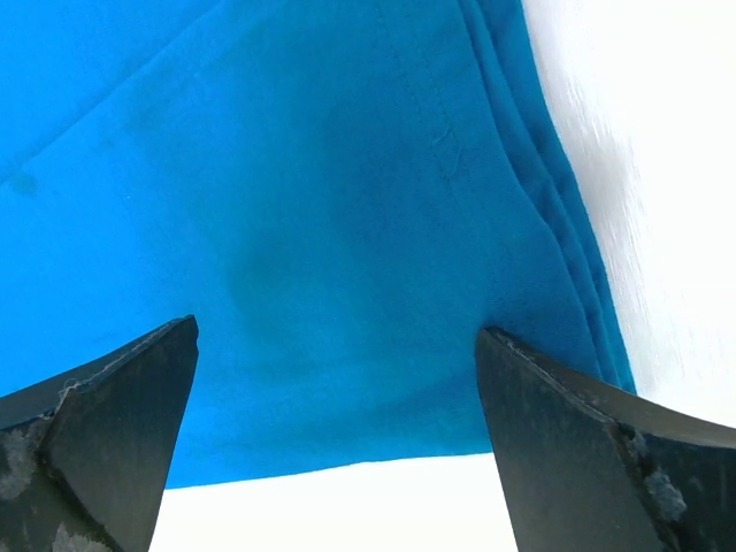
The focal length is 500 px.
Input: How far off is the surface at (639, 476) from whoever took this picture? Report lengths in mm.
Output: 70 mm
Input: Please determine whether the surface at (400, 291) is closer to the camera than the surface at (565, 167).
Output: no
Input: The surface at (58, 277) or the surface at (619, 168), farther from camera?
Output: the surface at (58, 277)
